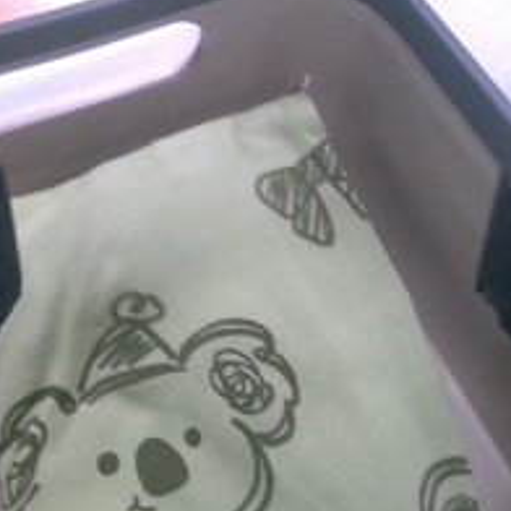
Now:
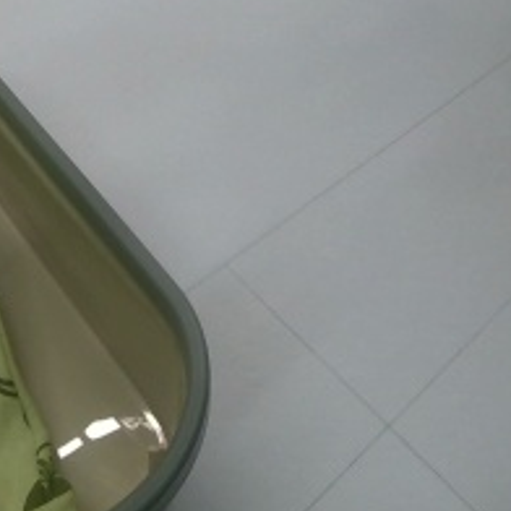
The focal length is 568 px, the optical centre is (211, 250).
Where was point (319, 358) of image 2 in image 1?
out of view
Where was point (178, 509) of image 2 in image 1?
out of view
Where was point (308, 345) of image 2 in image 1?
out of view
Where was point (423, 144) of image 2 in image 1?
out of view
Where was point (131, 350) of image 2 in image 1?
out of view
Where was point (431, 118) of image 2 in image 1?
out of view
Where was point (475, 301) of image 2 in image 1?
out of view
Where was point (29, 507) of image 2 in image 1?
out of view
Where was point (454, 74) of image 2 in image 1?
out of view
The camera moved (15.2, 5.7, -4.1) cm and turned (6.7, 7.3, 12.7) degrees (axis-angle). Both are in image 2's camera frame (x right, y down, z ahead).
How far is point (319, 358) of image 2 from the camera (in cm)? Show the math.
Match in image 1: out of view, so can't triangulate
Depth by eye: about 22.4 cm
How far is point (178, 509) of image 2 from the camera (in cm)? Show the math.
Match in image 1: out of view, so can't triangulate
Depth by eye: about 19.2 cm
